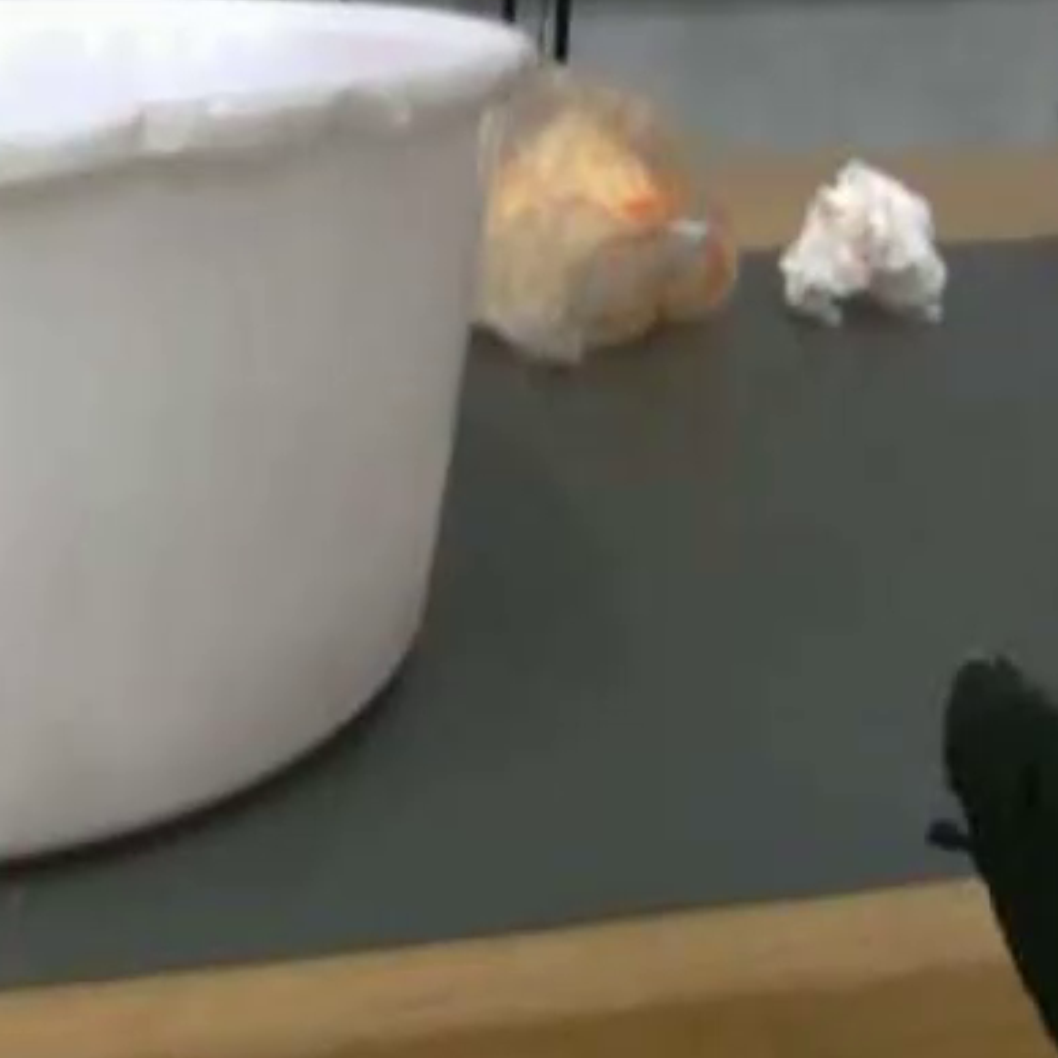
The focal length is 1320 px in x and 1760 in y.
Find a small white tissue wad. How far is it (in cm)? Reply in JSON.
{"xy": [868, 238], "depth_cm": 47.7}
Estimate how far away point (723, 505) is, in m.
0.356
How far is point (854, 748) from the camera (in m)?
0.261
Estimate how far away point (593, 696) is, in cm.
27.7
